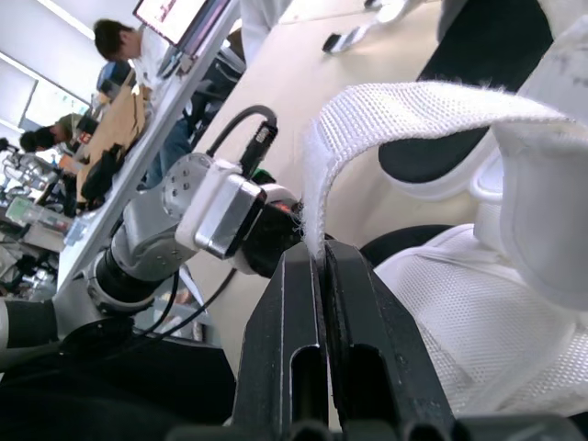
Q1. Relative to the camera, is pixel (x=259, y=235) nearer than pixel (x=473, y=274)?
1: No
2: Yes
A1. 1

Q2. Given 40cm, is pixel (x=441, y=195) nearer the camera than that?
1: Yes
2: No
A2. 1

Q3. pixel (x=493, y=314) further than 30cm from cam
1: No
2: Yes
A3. 1

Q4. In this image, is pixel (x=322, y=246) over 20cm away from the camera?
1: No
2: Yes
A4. 1

